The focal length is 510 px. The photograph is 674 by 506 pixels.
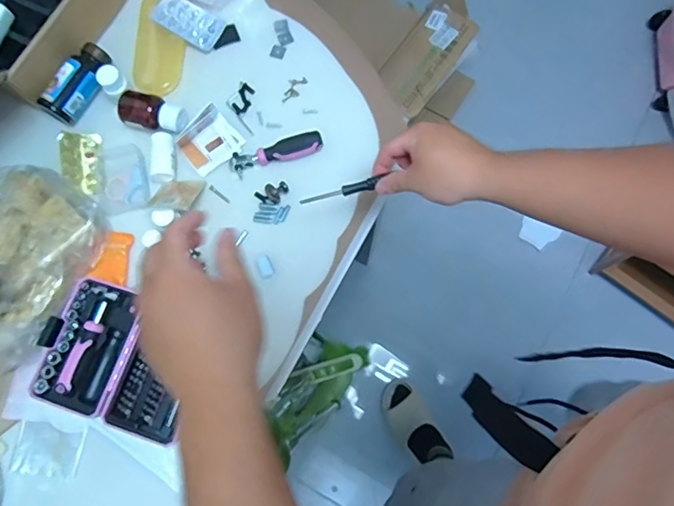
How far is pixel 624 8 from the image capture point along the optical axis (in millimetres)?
1549

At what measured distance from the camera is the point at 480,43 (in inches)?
63.23

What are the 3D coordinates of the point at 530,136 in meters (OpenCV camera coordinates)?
(0.608, -0.367, 1.596)

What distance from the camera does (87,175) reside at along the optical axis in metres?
0.66

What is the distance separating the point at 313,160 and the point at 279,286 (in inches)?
6.76

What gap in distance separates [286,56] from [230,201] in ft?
0.74

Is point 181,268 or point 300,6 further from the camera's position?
point 300,6

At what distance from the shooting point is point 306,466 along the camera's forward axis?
202.1 centimetres

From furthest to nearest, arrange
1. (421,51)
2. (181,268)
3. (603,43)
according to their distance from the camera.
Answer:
(603,43) → (421,51) → (181,268)

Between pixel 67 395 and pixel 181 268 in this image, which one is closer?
pixel 181 268

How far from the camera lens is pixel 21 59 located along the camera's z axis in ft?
2.07

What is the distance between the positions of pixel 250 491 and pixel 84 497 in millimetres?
428

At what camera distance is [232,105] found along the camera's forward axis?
692 millimetres

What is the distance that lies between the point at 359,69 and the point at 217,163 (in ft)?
0.77

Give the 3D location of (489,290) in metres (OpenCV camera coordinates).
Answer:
(0.413, 0.100, 1.386)

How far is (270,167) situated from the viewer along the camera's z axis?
660 millimetres

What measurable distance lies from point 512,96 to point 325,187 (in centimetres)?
117.8

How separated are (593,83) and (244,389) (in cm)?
160.8

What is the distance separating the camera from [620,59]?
153.0 cm

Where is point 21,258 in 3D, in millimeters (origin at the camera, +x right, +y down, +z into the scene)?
(-377, 6, 607)

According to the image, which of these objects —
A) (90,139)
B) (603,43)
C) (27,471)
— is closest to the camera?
(27,471)

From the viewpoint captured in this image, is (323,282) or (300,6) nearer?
(323,282)

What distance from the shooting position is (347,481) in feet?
6.78
